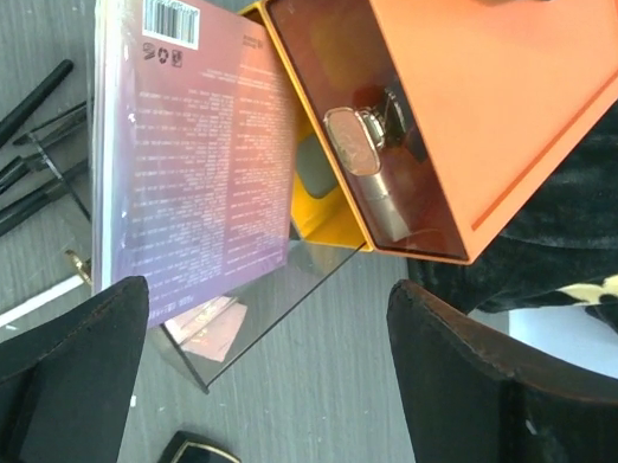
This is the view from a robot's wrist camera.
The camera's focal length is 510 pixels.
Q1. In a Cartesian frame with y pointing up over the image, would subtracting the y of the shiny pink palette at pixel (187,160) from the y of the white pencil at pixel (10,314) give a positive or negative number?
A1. negative

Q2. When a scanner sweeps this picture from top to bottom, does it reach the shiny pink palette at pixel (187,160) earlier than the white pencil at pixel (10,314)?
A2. yes

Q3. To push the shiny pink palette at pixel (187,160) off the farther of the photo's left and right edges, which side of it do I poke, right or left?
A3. left

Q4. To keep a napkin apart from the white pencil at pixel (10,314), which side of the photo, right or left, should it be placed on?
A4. right

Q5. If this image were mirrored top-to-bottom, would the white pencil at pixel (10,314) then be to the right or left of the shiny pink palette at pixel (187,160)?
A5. left

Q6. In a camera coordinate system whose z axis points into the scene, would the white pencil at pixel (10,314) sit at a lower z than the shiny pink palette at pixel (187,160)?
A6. no

